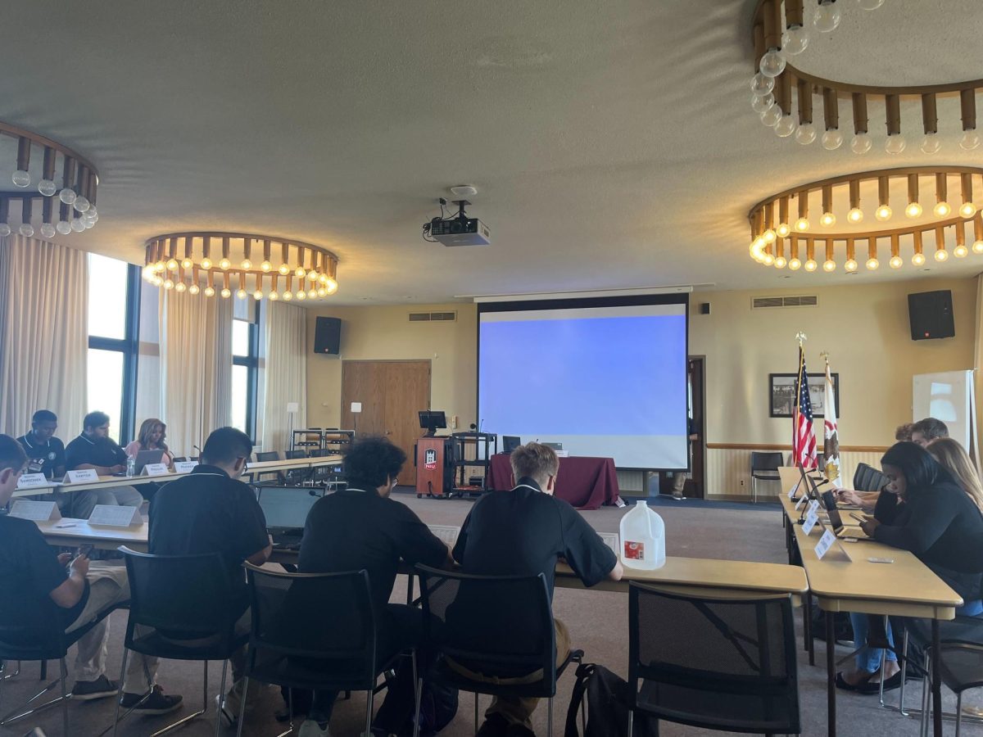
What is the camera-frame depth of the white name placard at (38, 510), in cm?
323.6
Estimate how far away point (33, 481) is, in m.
4.115
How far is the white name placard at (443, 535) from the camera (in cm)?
448.0
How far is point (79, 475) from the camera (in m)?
4.555
